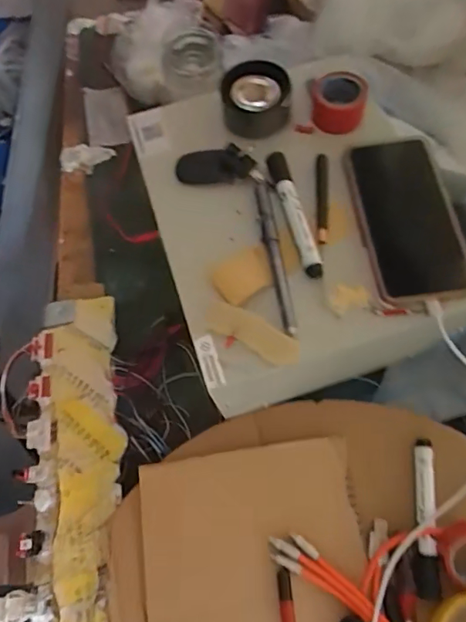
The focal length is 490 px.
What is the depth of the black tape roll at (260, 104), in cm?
49.4
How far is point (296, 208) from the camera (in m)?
0.435
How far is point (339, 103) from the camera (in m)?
0.476
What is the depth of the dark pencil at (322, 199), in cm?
45.3
